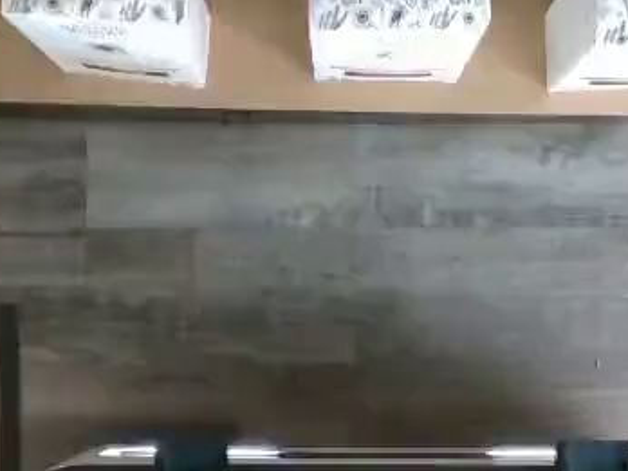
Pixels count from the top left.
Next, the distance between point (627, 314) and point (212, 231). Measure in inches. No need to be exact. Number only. 15
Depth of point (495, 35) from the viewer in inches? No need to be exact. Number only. 37
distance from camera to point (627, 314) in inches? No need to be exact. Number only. 39
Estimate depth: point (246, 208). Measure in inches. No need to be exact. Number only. 39
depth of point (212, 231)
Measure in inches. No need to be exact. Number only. 39
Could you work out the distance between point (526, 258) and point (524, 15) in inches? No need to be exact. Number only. 8
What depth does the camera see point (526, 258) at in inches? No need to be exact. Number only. 39
